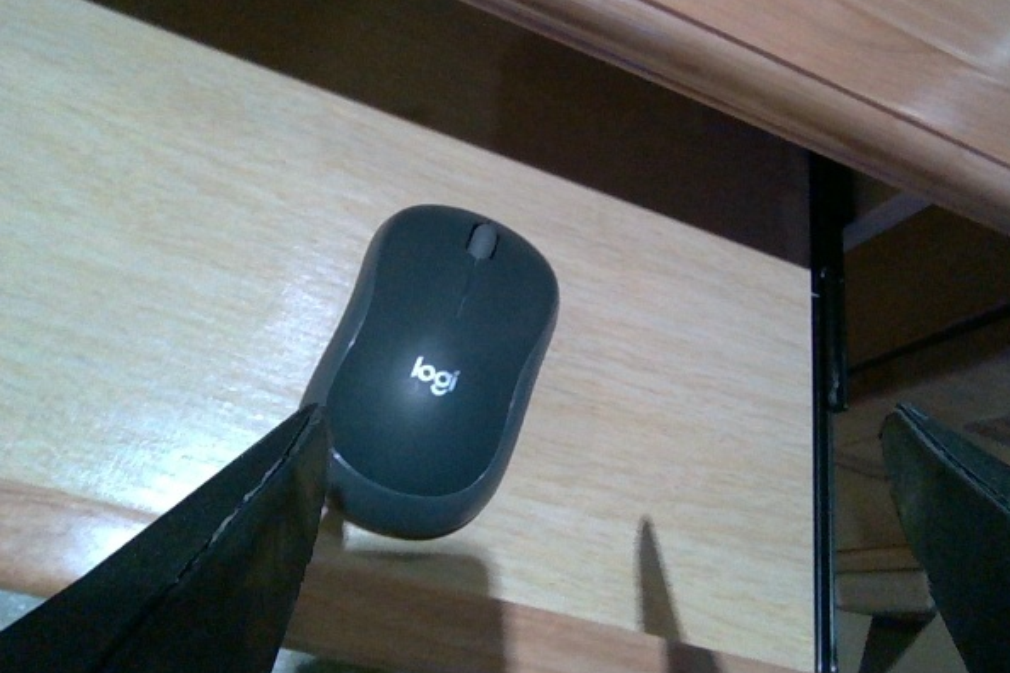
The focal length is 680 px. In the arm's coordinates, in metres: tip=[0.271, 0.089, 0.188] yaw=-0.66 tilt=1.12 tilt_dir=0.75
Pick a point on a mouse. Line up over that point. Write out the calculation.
Mouse: at (439, 371)
Spot straight below the gripper: (449, 552)
Offset right in the picture ≈ -0.014 m
Offset up in the picture ≈ 0.033 m
Picture right, in the arm's axes = (cos(yaw), sin(yaw)) = (cos(-0.66), sin(-0.66)) = (0.790, -0.613)
Picture up, in the arm's axes = (-sin(yaw), cos(yaw)) = (0.613, 0.790)
Move = offset right × picture right + offset up × picture up = -0.014 × (0.790, -0.613) + 0.033 × (0.613, 0.790) = (0.009, 0.035) m
Target = tip + move = (0.271, 0.089) + (0.009, 0.035) = (0.280, 0.124) m
Distance to move = √(0.009² + 0.035²) = 0.036 m
Lined up before the move (within 0.02 m)? 0.036 ≥ 0.02, so no
